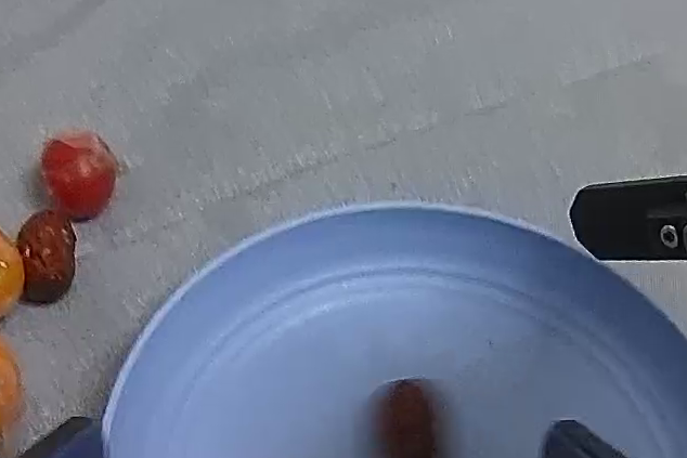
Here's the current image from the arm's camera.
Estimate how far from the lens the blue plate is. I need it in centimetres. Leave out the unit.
25.5
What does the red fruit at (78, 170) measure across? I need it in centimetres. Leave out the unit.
2.8
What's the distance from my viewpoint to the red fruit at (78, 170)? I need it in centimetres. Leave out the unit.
29.1
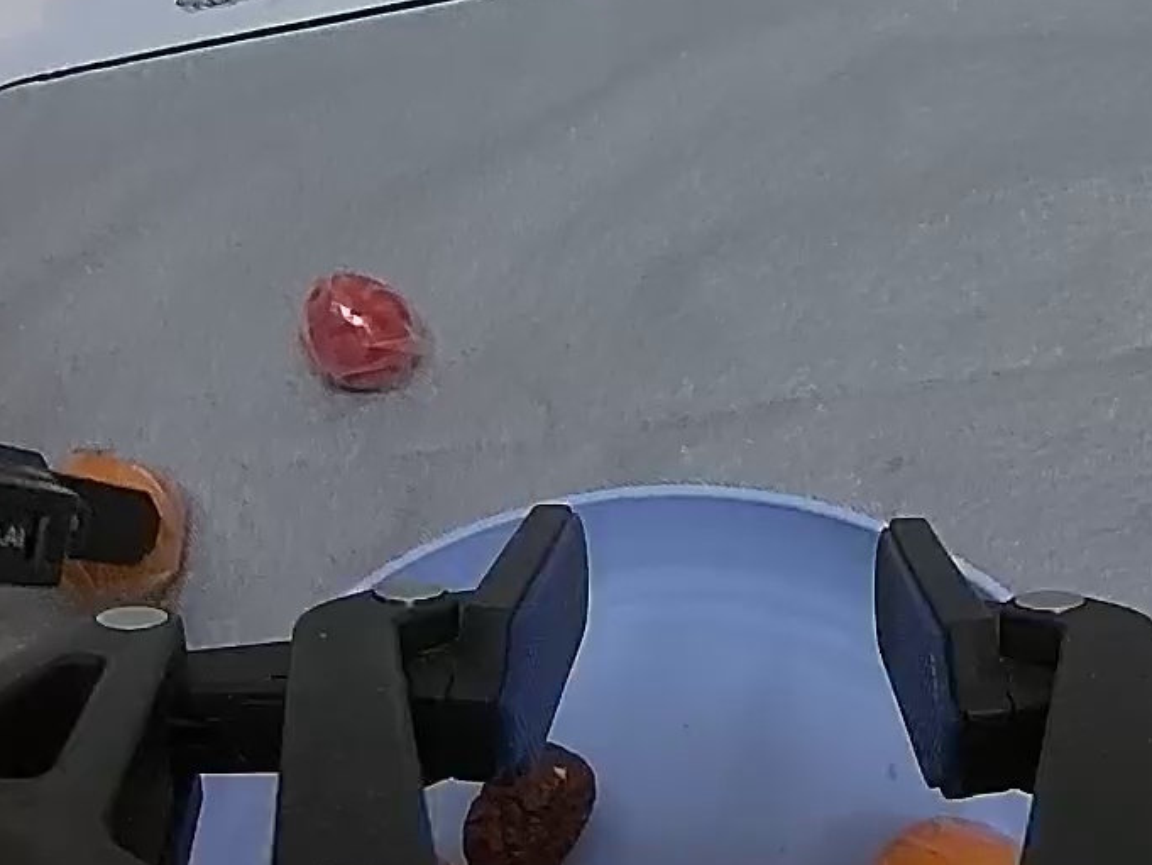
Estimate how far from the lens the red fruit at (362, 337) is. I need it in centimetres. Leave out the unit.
33.1
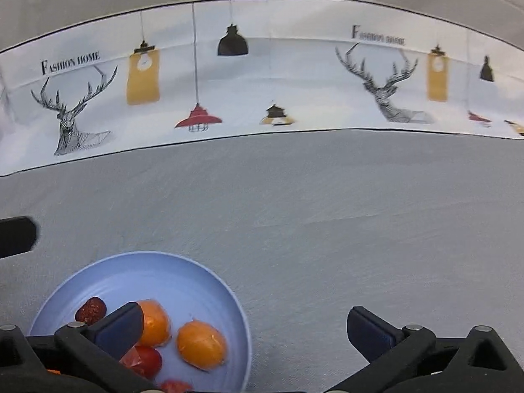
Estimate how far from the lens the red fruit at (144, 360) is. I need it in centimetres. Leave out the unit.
21.7
